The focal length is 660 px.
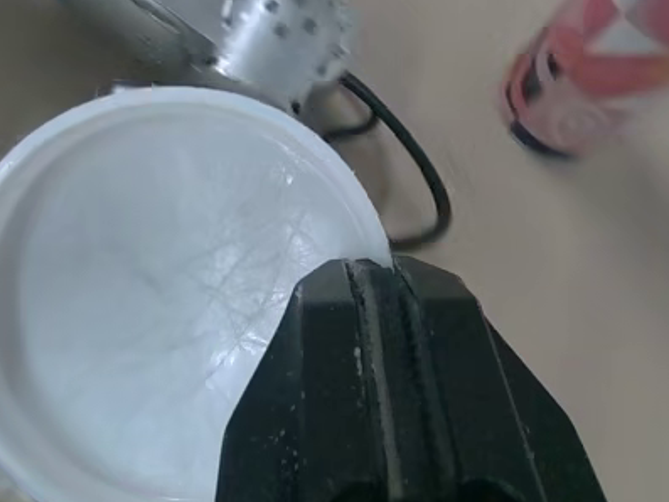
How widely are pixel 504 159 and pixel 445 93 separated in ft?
0.15

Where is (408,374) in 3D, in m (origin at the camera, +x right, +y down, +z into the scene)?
(0.007, 0.012, 0.067)

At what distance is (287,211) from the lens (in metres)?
0.11

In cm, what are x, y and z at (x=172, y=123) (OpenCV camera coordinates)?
(-2.7, -2.1, 10.6)

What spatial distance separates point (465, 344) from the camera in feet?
0.23

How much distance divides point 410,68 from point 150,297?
0.25 m

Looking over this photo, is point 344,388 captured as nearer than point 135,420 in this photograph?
Yes

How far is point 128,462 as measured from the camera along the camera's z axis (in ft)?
0.35

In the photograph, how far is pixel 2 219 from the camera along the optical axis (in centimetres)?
10.1

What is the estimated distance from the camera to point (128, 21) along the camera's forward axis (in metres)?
0.24

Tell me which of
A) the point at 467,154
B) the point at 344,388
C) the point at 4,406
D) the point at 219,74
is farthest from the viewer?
the point at 467,154

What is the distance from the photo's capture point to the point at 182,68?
0.835ft

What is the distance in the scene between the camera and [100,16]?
9.52 inches

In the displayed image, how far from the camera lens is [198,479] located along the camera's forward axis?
0.11 metres

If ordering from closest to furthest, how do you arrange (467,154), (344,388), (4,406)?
(344,388), (4,406), (467,154)

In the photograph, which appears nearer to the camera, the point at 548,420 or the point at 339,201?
the point at 548,420

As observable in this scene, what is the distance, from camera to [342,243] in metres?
0.11

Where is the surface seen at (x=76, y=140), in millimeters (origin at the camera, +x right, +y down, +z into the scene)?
(-41, -18, 103)

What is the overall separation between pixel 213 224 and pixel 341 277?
0.125ft

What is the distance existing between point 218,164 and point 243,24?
0.14 metres

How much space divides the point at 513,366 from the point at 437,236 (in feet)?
0.77

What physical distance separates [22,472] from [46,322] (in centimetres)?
2.3

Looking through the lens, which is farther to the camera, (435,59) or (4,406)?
(435,59)
